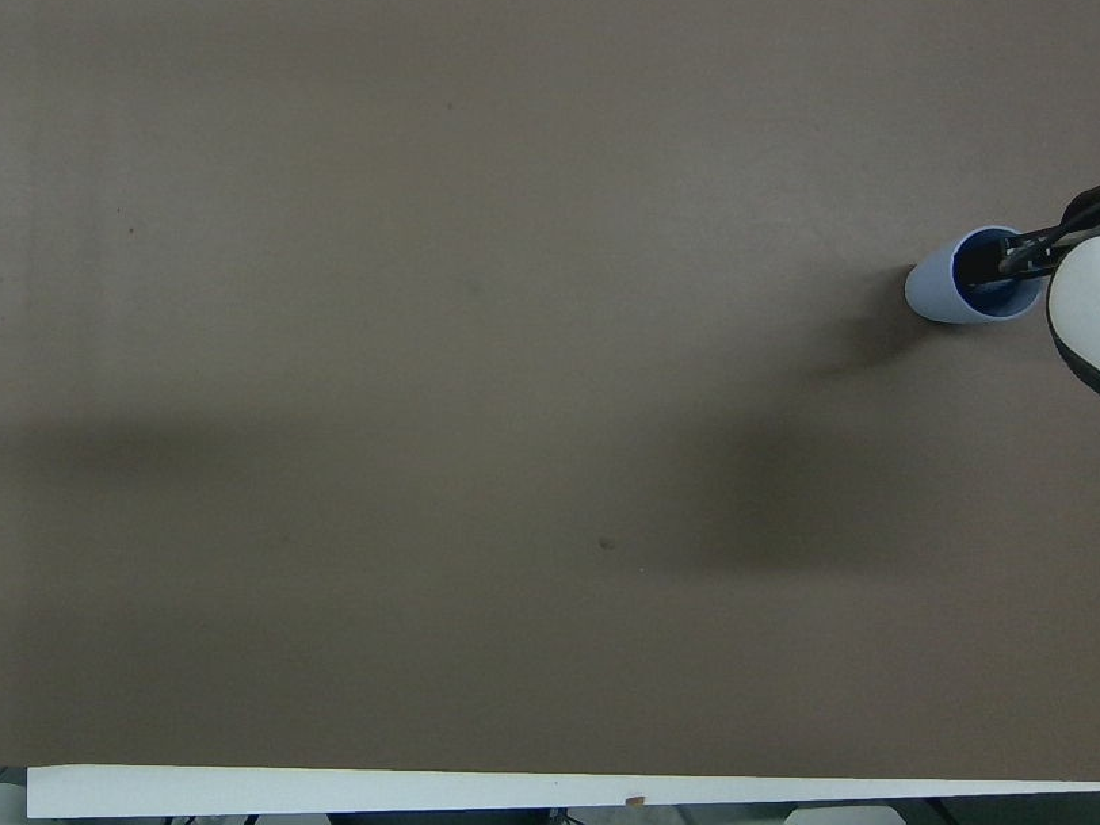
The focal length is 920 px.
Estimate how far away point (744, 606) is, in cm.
83.7
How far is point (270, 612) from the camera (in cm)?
83.2
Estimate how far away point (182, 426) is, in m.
0.845
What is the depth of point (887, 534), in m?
0.840
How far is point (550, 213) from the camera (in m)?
0.866
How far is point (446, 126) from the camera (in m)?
0.875
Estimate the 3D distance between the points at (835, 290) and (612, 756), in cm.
46.8
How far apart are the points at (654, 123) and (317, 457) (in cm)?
44.5
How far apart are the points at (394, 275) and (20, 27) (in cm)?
42.8
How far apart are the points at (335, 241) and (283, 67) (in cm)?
17.6
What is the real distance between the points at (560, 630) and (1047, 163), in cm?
63.8
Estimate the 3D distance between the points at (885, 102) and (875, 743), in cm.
58.8
